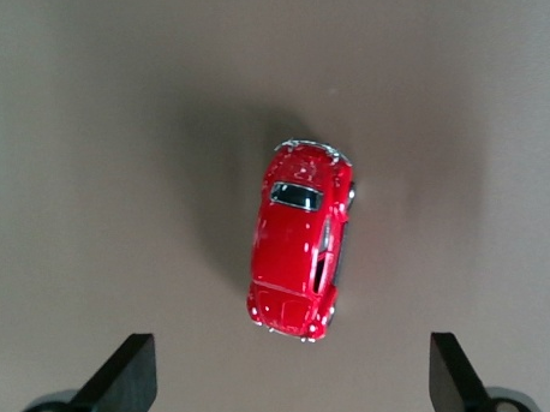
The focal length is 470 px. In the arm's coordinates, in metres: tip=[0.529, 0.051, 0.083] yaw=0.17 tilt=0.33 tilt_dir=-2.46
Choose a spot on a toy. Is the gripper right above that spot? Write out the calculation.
Toy: at (302, 240)
Spot straight below the gripper: (349, 246)
Offset right in the image ≈ -0.015 m
Offset up in the image ≈ 0.016 m
Image right, in the arm's axes = (cos(yaw), sin(yaw)) = (cos(0.17), sin(0.17)) = (0.986, 0.169)
Image up, in the arm's axes = (-sin(yaw), cos(yaw)) = (-0.169, 0.986)
Move = offset right × image right + offset up × image up = -0.015 × (0.986, 0.169) + 0.016 × (-0.169, 0.986) = (-0.017, 0.013) m
Goal = tip + move = (0.529, 0.051) + (-0.017, 0.013) = (0.512, 0.064) m
Length of the move = √((-0.017)² + 0.013²) = 0.021 m
Lined up (within 0.02 m)? 0.021 ≥ 0.02, so no
